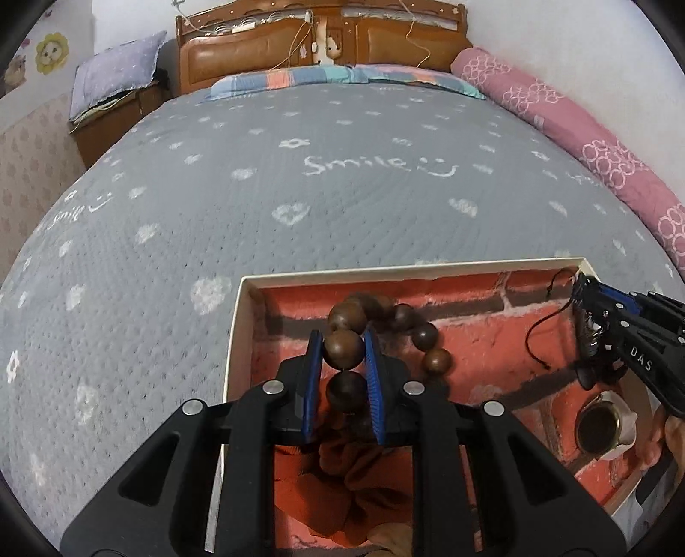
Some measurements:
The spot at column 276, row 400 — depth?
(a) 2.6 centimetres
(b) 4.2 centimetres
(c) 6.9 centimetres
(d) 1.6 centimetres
(c) 6.9 centimetres
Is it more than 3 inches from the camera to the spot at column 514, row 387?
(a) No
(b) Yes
(b) Yes
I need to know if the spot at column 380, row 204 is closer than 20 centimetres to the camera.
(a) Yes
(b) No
(b) No
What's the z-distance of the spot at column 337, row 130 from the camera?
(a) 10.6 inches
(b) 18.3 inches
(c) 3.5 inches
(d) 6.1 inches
(b) 18.3 inches
